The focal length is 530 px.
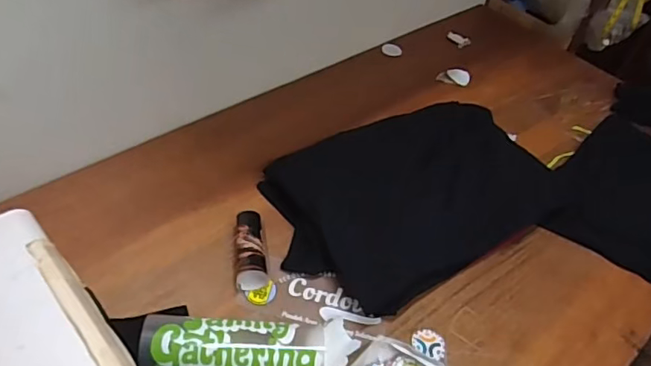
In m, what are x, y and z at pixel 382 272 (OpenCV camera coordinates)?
(0.099, 0.156, 0.923)

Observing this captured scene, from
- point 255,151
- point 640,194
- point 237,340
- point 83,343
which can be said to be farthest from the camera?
point 640,194

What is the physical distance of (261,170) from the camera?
1074 millimetres

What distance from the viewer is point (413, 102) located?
128.7 centimetres

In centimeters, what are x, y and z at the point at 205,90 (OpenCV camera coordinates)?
(-27.2, -20.9, 118.0)

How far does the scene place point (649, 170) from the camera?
1519 millimetres

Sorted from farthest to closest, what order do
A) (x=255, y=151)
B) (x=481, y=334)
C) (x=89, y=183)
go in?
1. (x=255, y=151)
2. (x=89, y=183)
3. (x=481, y=334)

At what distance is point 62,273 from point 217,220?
337 millimetres

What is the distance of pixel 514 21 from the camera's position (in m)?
1.622

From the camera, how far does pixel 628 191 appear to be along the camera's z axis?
1.583 metres

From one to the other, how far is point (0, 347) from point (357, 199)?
24.18 inches

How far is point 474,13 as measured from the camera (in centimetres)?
164.2

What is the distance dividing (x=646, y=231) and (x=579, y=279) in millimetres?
697

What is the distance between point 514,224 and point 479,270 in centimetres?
16.0

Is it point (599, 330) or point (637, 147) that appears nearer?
point (599, 330)

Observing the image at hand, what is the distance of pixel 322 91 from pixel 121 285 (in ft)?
2.200

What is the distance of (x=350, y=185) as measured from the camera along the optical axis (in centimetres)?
102.0

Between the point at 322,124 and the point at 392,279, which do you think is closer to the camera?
the point at 392,279

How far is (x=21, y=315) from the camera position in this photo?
0.617 m

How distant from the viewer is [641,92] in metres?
1.663

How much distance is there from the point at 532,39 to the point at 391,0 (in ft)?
1.537

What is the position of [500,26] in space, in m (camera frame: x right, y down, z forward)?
(0.532, -0.477, 1.600)

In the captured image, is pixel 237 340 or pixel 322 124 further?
pixel 322 124
